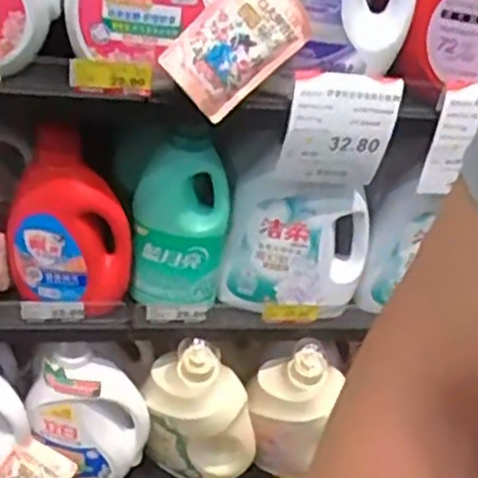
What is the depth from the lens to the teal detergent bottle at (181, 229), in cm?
111.7
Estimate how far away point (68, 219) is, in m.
1.04
